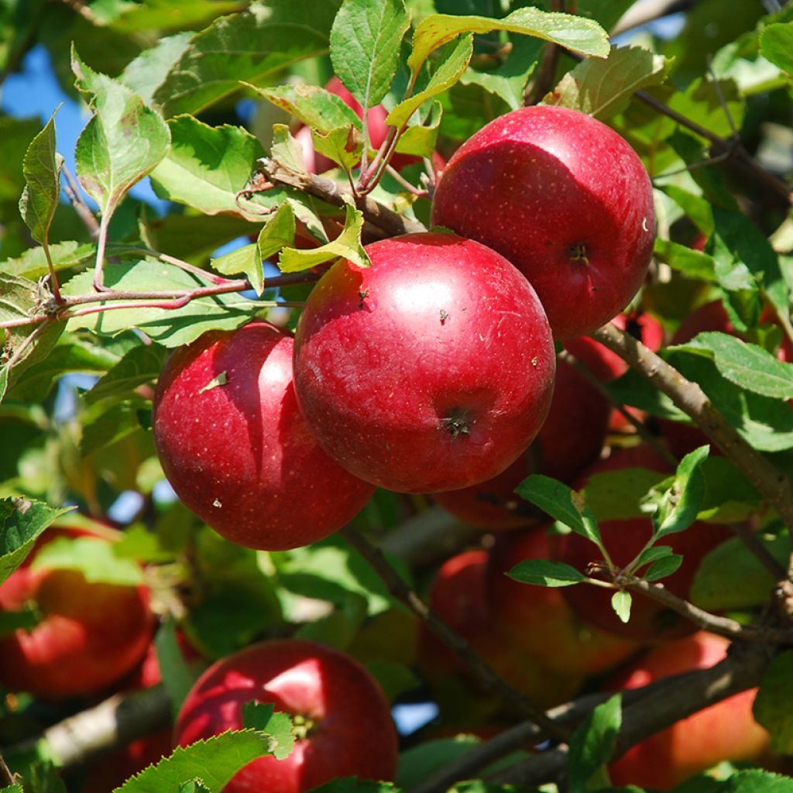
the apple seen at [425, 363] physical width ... 72 mm
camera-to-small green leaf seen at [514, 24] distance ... 440 mm
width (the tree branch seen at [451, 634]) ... 6 mm
